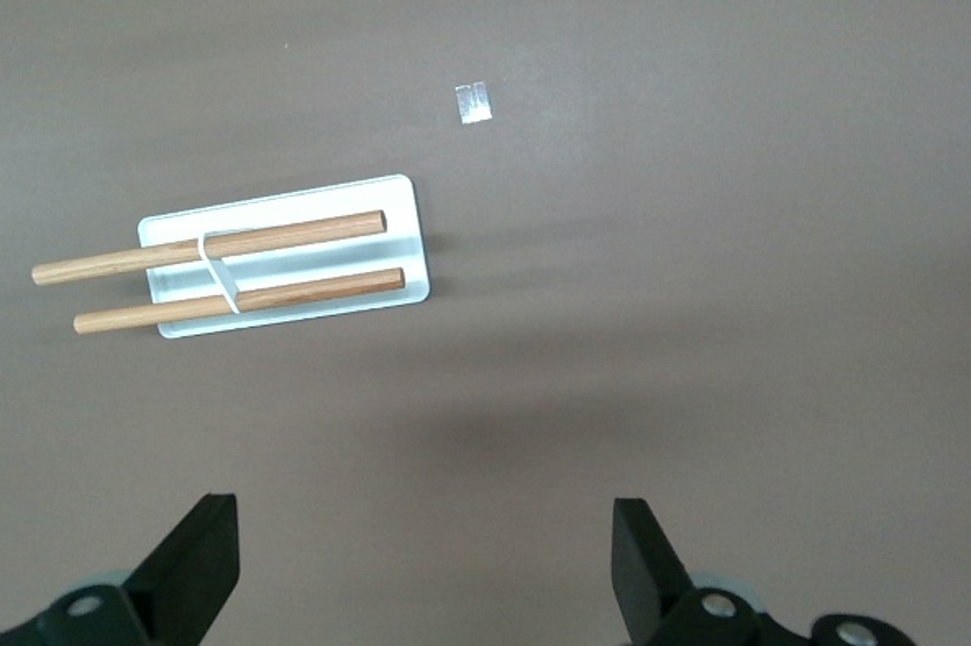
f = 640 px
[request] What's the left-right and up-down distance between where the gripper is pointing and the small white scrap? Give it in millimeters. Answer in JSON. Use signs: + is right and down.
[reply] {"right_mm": 13, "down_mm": -169}
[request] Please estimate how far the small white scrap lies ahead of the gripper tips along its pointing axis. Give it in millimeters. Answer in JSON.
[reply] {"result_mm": 363}
